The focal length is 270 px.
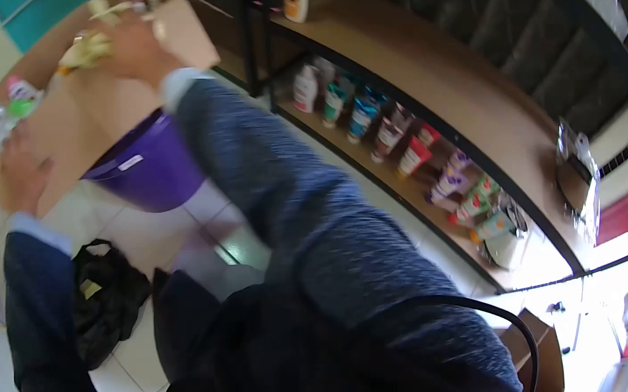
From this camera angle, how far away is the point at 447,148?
2.824ft

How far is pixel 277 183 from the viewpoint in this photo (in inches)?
8.09

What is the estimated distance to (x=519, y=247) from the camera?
0.79 metres

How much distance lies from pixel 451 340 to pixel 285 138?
0.664 ft

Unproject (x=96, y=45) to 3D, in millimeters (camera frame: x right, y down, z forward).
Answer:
(-280, -202, 232)

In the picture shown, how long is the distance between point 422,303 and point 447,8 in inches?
39.61

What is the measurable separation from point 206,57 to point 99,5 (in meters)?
0.23

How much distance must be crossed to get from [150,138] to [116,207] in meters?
0.56

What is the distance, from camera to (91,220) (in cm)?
78.0

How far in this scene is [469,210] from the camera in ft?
2.53

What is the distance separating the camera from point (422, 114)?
0.62m

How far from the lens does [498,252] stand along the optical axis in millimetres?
760

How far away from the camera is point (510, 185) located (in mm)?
529

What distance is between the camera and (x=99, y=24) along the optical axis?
22.7cm

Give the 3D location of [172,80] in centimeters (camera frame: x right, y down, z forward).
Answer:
(-14.0, -11.7, 23.1)

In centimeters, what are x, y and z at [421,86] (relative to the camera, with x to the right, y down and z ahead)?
(26.1, -24.9, 56.8)
